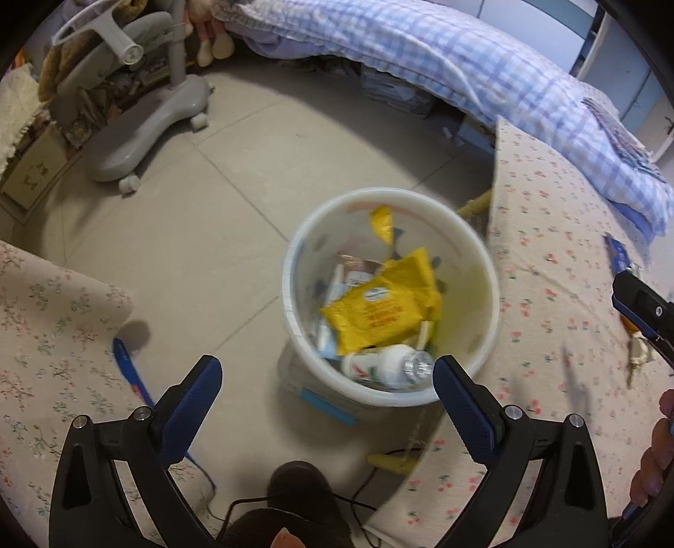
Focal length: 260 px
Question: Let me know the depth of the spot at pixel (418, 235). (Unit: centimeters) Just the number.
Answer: 26.2

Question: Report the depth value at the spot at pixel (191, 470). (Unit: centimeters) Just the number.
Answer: 32.5

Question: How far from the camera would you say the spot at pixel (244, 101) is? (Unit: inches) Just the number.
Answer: 29.7

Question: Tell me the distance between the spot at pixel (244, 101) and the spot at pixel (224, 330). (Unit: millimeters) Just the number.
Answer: 833

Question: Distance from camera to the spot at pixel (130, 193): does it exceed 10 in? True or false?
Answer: True

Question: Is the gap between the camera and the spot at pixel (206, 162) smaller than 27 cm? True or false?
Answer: False

